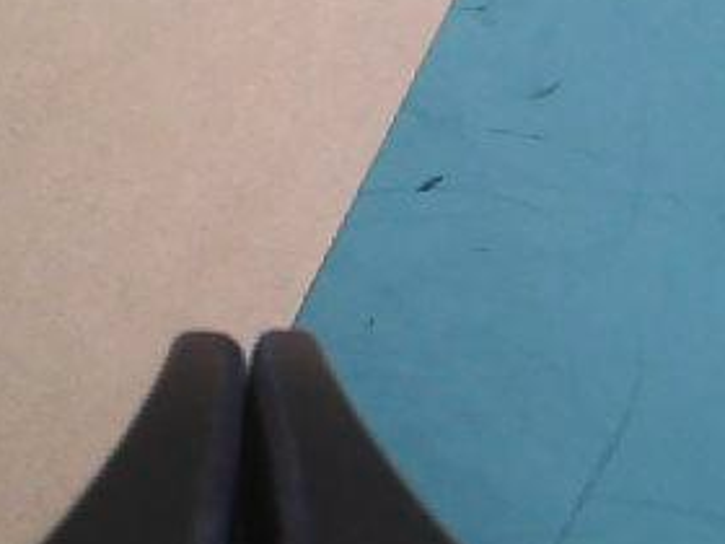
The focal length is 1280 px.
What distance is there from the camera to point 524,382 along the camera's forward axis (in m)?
0.273

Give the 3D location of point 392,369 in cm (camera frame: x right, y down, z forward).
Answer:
(0.6, 2.0, 27.1)

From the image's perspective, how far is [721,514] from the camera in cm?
27.3

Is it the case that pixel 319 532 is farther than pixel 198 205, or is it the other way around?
pixel 198 205

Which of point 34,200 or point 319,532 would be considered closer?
point 319,532

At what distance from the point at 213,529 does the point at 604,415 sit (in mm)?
196

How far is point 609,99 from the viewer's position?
0.929 ft

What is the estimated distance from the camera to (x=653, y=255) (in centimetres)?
27.9

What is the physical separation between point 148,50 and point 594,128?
98 millimetres

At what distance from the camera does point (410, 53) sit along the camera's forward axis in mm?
280

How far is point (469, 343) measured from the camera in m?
0.273

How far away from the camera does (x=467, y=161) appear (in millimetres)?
278

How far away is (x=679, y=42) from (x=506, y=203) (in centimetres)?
5.4

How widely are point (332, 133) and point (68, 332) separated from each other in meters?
0.070

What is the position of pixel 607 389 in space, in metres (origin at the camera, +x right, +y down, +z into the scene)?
(0.049, 0.023, 0.274)

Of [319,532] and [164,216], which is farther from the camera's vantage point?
[164,216]

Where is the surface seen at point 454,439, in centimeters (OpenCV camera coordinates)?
(1.8, 3.3, 27.0)

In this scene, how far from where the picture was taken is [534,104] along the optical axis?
281 mm

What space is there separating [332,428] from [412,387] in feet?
0.557

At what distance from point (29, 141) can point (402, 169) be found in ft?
0.265

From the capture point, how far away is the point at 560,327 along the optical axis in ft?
0.903
